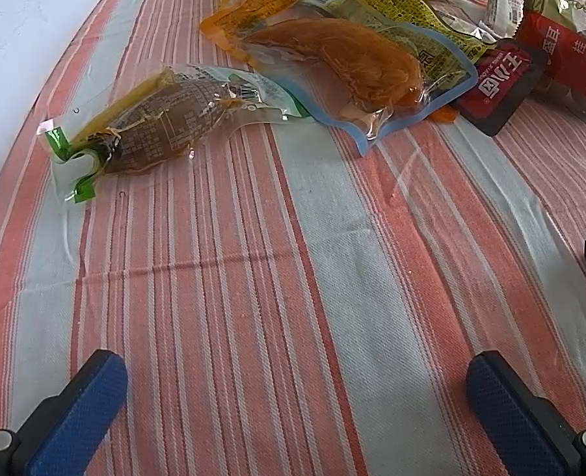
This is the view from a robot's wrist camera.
Input: Which of these two is further from the camera: the point at (333, 475), the point at (153, 13)?
Output: the point at (153, 13)
Input: Compared to the point at (207, 90), how much farther from the lens is the point at (106, 34)?
Output: 9.7 centimeters
Input: Checking: how far is the point at (53, 97) from my camera right now?
Output: 20.4 centimeters
Input: Distance from the point at (125, 121) to the point at (333, 475)?
Output: 14.6 centimeters
